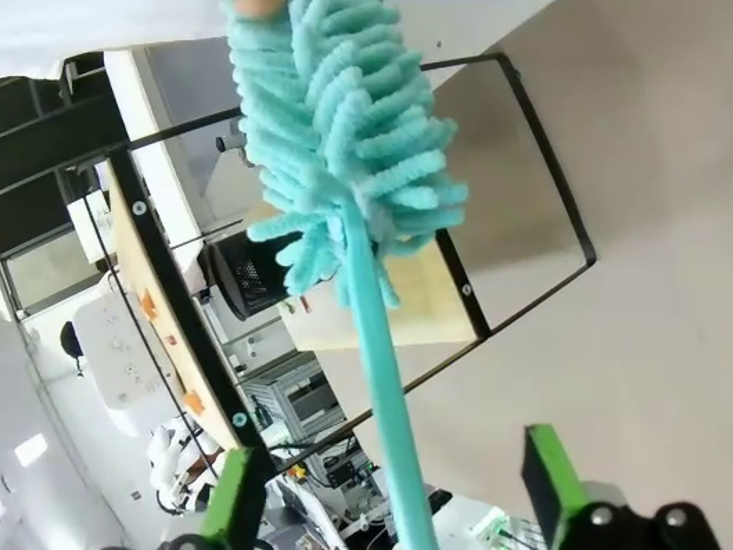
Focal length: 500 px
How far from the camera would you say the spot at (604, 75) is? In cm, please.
34.4 centimeters
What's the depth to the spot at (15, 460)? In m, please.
3.227 meters
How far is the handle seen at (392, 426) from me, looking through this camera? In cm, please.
13.6 centimeters
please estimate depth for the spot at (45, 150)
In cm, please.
547.5 centimeters
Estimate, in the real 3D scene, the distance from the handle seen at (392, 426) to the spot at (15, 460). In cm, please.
450.2 centimeters
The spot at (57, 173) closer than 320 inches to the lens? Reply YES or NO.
YES
